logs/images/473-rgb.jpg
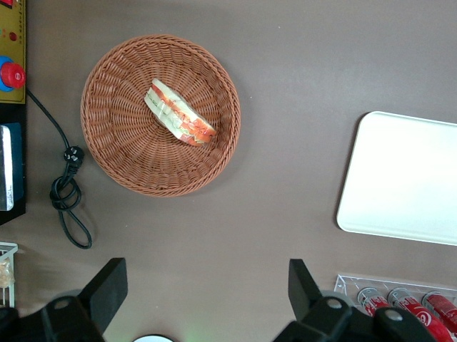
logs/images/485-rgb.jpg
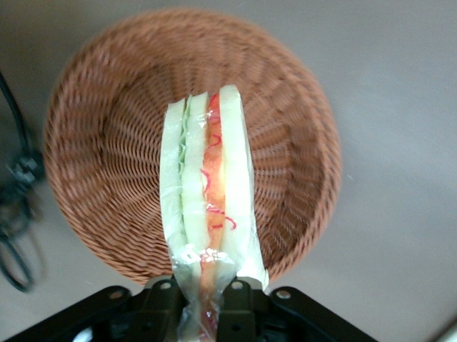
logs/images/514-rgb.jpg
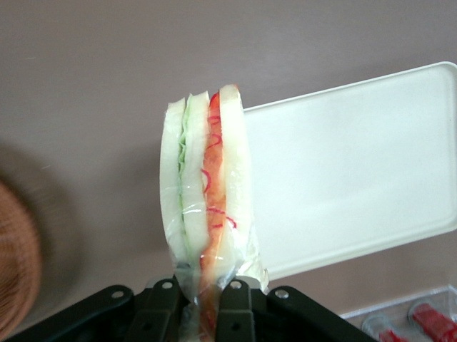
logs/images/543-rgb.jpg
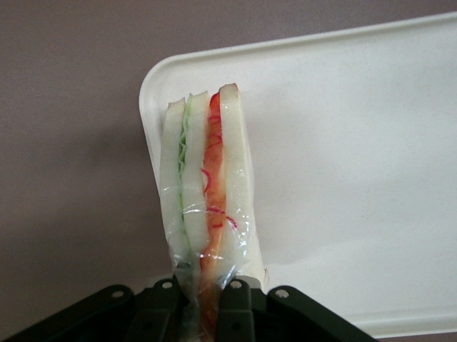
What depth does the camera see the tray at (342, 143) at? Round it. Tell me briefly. Close to 0.22 m.
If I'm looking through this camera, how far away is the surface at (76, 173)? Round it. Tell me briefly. Estimated at 0.23 m.
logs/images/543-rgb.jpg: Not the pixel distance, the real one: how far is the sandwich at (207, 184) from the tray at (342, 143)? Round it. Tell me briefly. Roughly 0.13 m.
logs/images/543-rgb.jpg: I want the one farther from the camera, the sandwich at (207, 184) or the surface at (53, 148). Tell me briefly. The surface at (53, 148), by depth.
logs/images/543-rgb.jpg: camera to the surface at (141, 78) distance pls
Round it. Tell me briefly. About 0.21 m.
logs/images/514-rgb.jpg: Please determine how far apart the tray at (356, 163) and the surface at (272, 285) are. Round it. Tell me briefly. Around 0.23 m.
